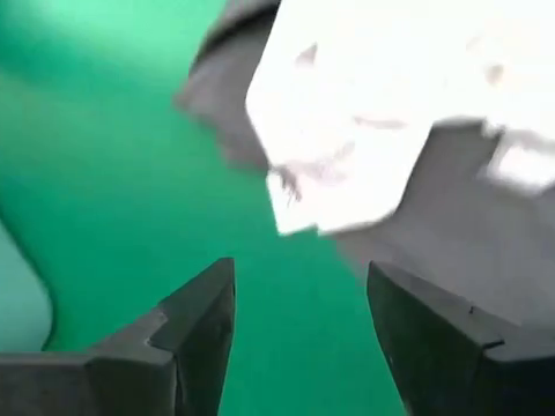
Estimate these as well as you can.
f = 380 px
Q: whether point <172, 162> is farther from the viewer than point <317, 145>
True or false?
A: true
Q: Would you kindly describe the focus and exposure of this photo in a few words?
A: Blurry, with overexposed white areas
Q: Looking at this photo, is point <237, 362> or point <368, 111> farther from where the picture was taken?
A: point <237, 362>
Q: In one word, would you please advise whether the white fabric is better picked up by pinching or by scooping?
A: Pinching
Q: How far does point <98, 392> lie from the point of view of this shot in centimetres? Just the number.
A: 3.6
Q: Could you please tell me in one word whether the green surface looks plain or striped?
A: Plain
